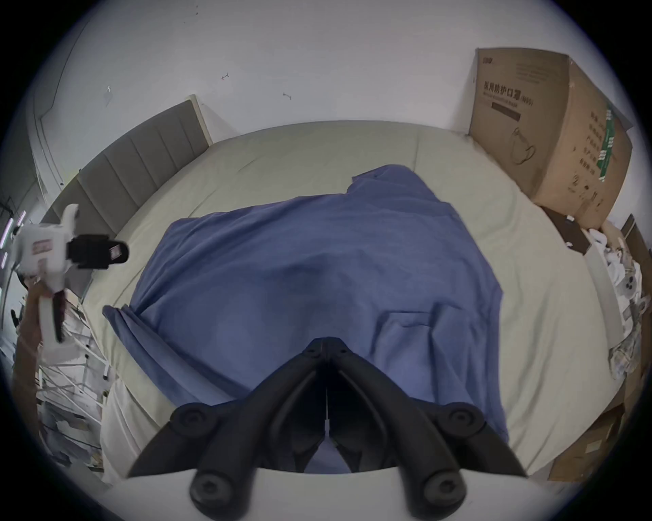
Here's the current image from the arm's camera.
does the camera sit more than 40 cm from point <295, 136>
yes
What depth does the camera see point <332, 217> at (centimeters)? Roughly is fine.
29 cm
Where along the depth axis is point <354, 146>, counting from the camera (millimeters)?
514 mm
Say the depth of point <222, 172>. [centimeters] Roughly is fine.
54 cm
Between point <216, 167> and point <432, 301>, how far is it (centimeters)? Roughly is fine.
77 cm
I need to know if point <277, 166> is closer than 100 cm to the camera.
yes
